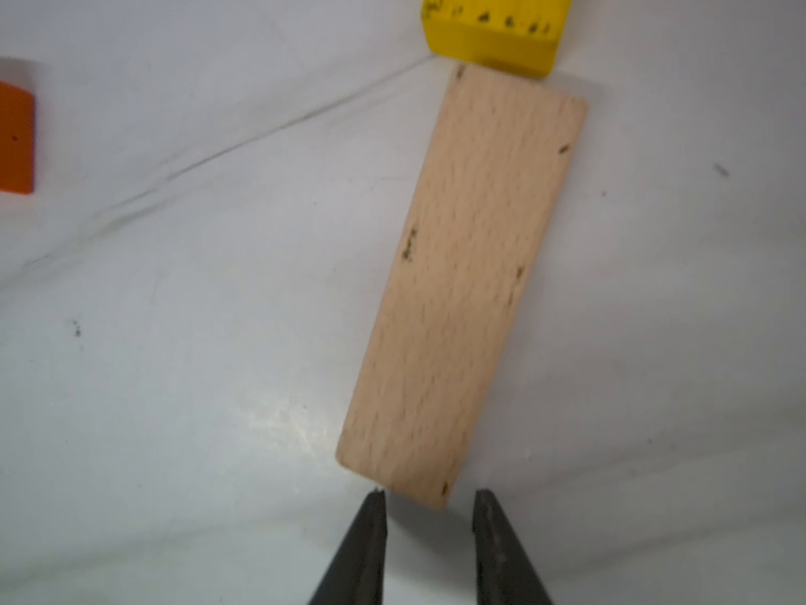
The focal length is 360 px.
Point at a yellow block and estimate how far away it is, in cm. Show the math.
Location: (504, 34)
Edges: (426, 38), (560, 38)
Size in the image = 560 - 426 = 134 px
Physical size ≈ 2.9 cm
Depth = focal length × physical size / size in the image = 360 × 2.9 / 134 = 7.8 cm
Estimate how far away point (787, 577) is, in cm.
8.7
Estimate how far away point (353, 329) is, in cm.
9.7
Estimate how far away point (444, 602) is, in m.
0.10
